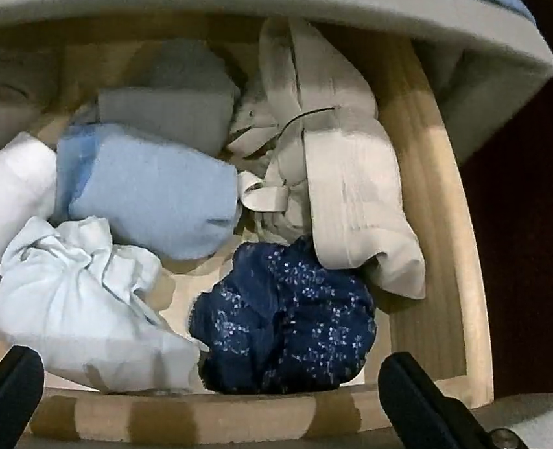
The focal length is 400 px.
[request] please estimate depth for the surface at x=168, y=388
[meters] Number only.
[reply] 0.160
[request] Estimate the distance between the camera and the surface at x=154, y=96. [meters] Number only.
[reply] 0.199
[request] Is the surface at x=452, y=60 nearer the camera than the surface at x=41, y=246, or is it the reverse?
[reply] surface at x=41, y=246
[request] Camera distance of the surface at x=93, y=77 (meters)? Number only.
[reply] 0.237
[request] what depth is the surface at x=452, y=258 at
[meters] Number only.
[reply] 0.167
[request] Range to the surface at x=113, y=321 (meters)? Number only.
[reply] 0.154
